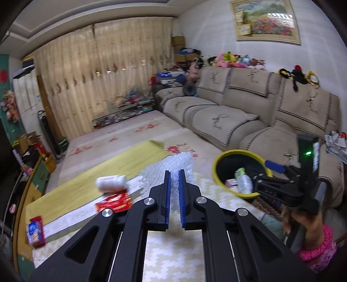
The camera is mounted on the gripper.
(1) From where this photo was taken, how far away is the bin at (217, 164) in feet? Tell me briefly.
Solution: Looks like 1.6 ft.
(2) From where this photo was taken, how far away is the point at (111, 123) in feet? Tell me briefly.
Solution: Looks like 7.6 ft.
(3) From where this photo was taken, how far away is the red box at (114, 201) in feet? Tell me briefly.
Solution: Looks like 1.0 ft.
(4) From where this photo was taken, how far away is the beige sofa at (249, 113) in feet? Tell me briefly.
Solution: Looks like 4.5 ft.
(5) From where this photo was taken, how far away is the point at (71, 191) in feet? Tell me briefly.
Solution: Looks like 1.1 ft.
